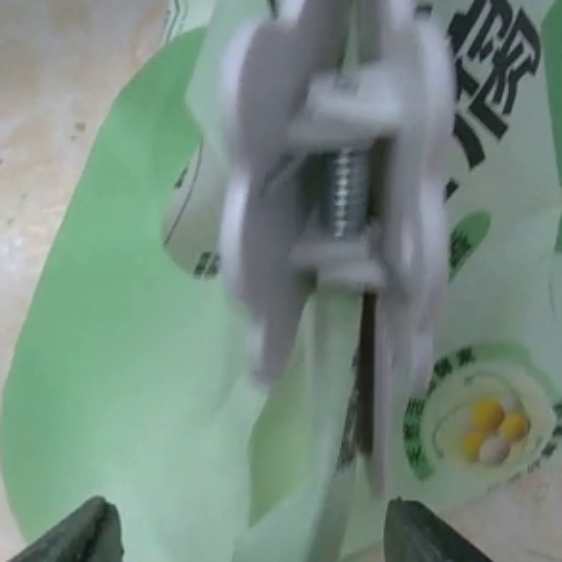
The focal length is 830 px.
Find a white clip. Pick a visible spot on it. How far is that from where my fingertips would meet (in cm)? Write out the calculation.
Where the fingertips would meet: pixel (258, 517), depth ≈ 14.9 cm
White clip: pixel (338, 133), depth ≈ 9.0 cm
Ahead = object depth - fingertip depth = 9.0 - 14.9 = -5.9 cm
Right of the fingertips ≈ 1.0 cm
Down from the fingertips ≈ -5.0 cm
Straight-line distance = √(ahead² + right² + down²) = √((-5.9)² + 1.0² + (-5.0)²) = 7.8 cm
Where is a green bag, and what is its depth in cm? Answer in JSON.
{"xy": [140, 421], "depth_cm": 17.6}
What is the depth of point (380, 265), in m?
0.10
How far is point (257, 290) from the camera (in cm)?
9.6
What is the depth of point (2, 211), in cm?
30.9
